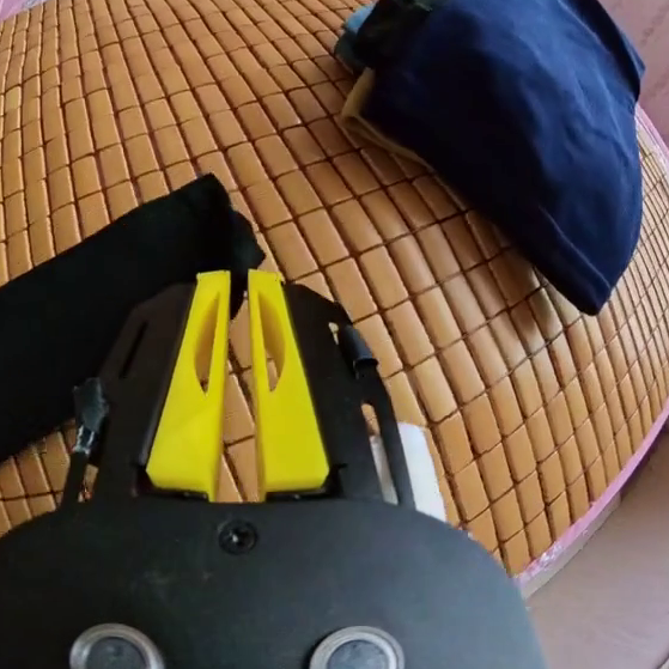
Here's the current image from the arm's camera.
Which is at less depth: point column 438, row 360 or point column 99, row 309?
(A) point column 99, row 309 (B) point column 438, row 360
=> (A)
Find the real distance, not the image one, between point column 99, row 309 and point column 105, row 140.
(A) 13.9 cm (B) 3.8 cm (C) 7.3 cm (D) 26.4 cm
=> (A)
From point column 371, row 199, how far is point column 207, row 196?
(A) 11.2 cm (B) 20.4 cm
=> (A)
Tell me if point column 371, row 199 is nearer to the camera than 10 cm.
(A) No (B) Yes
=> (A)
